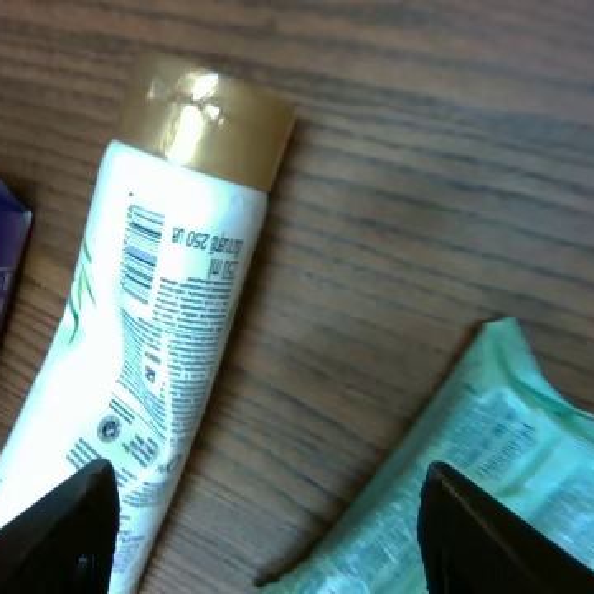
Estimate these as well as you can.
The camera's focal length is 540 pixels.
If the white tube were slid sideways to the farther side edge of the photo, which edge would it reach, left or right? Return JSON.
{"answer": "right"}
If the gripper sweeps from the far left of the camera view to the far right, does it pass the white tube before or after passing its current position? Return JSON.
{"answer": "before"}
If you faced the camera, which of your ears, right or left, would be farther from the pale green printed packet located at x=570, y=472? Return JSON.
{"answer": "right"}
